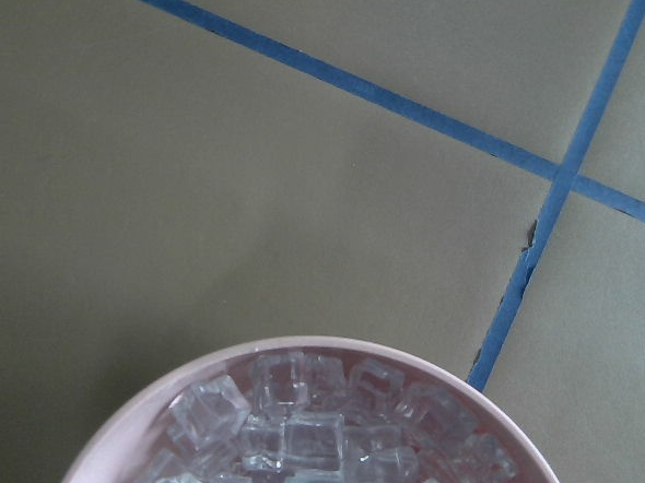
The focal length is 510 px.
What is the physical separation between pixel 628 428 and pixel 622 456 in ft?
0.050

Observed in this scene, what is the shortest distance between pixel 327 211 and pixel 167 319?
10.8cm

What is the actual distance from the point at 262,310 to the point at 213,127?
4.23 inches

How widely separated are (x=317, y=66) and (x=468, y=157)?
0.100m

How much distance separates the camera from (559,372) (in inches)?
11.07

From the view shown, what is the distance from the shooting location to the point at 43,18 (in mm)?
288

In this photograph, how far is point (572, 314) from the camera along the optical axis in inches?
11.12

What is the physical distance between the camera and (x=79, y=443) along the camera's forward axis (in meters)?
0.279

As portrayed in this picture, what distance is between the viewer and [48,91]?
286 mm

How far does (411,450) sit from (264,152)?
17.1cm

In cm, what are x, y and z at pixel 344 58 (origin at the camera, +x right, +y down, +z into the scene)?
(1.3, -10.4, 28.7)

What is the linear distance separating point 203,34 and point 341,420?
221mm

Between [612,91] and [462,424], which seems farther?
[612,91]

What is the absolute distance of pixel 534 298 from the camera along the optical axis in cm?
28.2

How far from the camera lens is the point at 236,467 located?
8.89 inches

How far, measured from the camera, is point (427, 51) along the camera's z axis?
287 millimetres

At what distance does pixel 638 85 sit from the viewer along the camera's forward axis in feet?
0.941

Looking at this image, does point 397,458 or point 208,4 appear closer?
point 397,458

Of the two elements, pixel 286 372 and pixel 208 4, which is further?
pixel 208 4

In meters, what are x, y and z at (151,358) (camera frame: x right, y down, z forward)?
(-0.095, 0.065, 0.281)

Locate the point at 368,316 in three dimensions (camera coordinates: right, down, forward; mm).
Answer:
(26, 42, 282)
